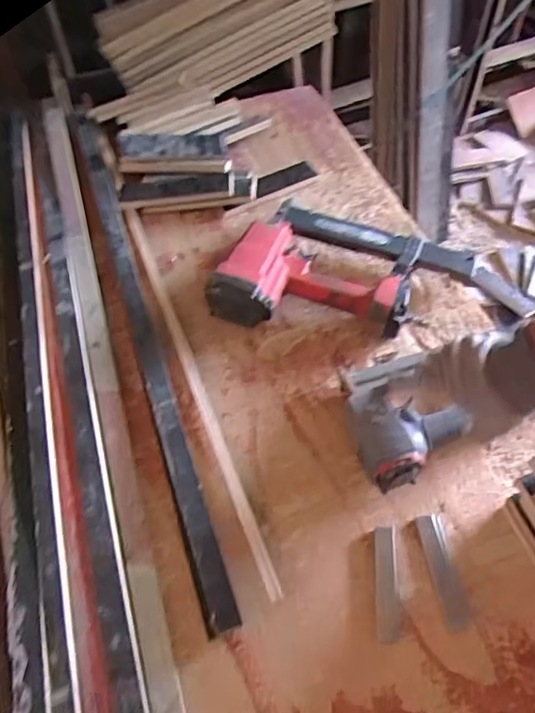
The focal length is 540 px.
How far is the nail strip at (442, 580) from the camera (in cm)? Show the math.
Edges: (426, 515), (463, 630)
True size: about 12.8 cm
Size in the image = sqrt((463 - 426)^2 + (630 - 515)^2) = 121 px
Depth = focal length * true size / size in the image = 540 * 12.8 / 121 = 57.1 cm
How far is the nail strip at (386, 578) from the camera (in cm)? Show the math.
Edges: (384, 527), (389, 644)
True size: about 12.2 cm
Size in the image = sqrt((389 - 384)^2 + (644 - 527)^2) = 117 px
Depth = focal length * true size / size in the image = 540 * 12.2 / 117 = 56.3 cm
